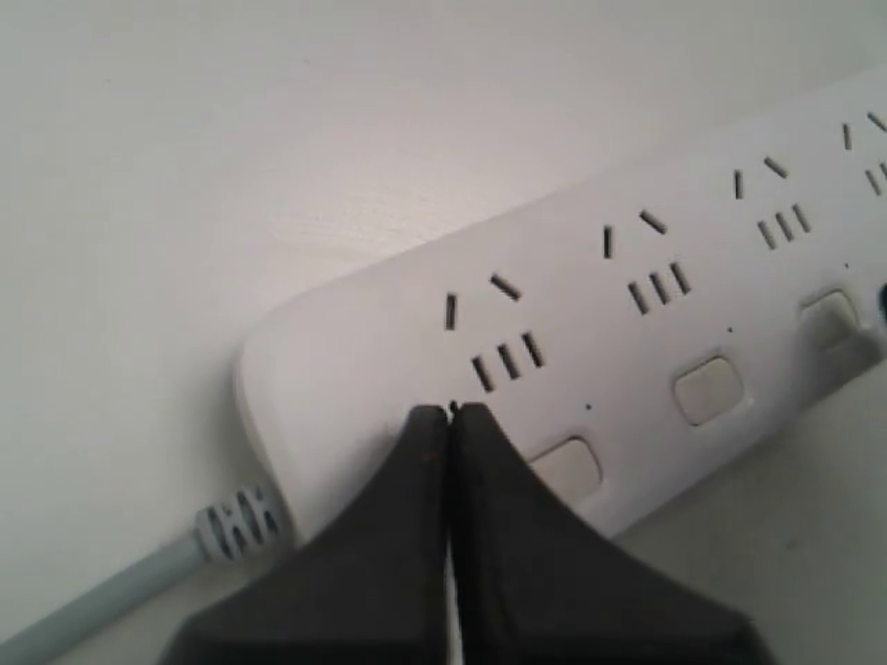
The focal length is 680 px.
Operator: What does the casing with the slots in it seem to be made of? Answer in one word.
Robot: plastic
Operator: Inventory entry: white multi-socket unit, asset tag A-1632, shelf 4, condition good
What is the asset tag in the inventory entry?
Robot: A-1632
Operator: how much further forward from fingertips to the switches located at (713, 389)
Robot: 4.2 cm
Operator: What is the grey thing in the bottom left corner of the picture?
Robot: a power cord
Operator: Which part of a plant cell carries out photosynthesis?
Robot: the chloroplast
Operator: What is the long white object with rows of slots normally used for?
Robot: It is used to plug in several electrical devices from one outlet.
